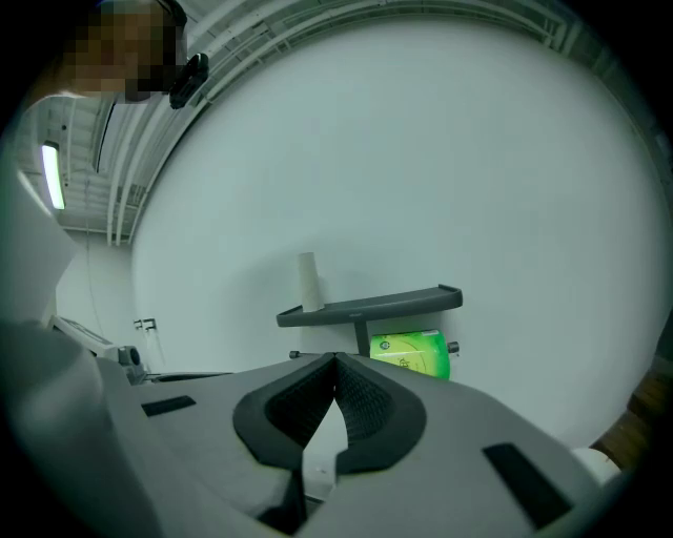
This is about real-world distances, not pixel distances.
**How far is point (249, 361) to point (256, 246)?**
13.9 inches.

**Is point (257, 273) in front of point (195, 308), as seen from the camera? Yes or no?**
Yes.

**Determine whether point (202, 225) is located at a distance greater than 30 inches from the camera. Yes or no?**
No.

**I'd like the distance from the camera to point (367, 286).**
11.9 inches.

